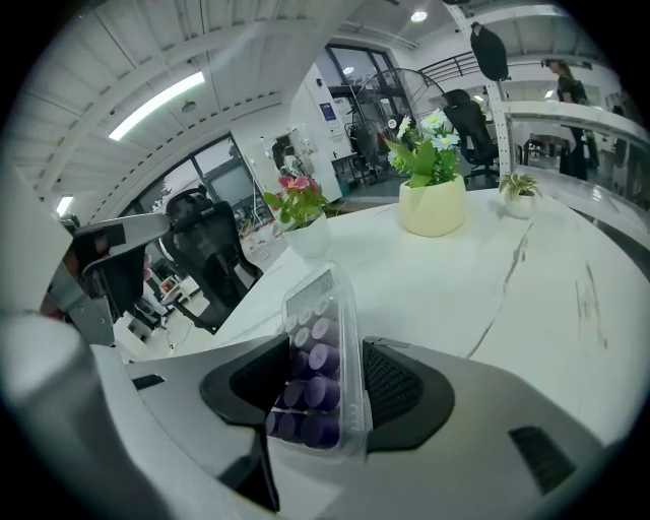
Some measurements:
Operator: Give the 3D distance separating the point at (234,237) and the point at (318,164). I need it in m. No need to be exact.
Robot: 2.40 metres.
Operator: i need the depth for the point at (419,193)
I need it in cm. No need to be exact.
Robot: 18 centimetres.
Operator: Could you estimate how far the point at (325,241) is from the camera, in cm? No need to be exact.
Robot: 30 centimetres.
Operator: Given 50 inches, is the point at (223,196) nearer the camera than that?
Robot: No.
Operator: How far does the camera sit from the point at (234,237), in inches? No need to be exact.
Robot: 35 inches.
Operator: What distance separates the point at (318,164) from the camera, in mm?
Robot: 2556 millimetres.
